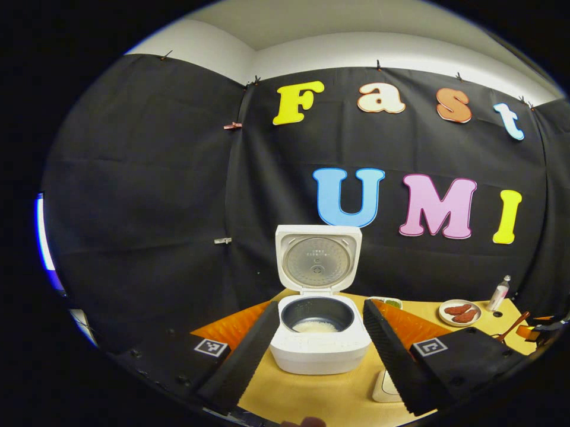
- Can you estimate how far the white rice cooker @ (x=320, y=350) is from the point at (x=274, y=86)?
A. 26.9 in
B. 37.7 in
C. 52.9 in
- C. 52.9 in
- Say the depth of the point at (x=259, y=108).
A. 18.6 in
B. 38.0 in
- B. 38.0 in
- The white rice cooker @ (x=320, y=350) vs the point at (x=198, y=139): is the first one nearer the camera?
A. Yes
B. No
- A. Yes
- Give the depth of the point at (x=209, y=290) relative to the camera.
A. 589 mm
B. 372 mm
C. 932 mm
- C. 932 mm
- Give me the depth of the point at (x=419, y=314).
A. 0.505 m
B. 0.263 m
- A. 0.505 m
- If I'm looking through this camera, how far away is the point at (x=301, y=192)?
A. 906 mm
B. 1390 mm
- A. 906 mm
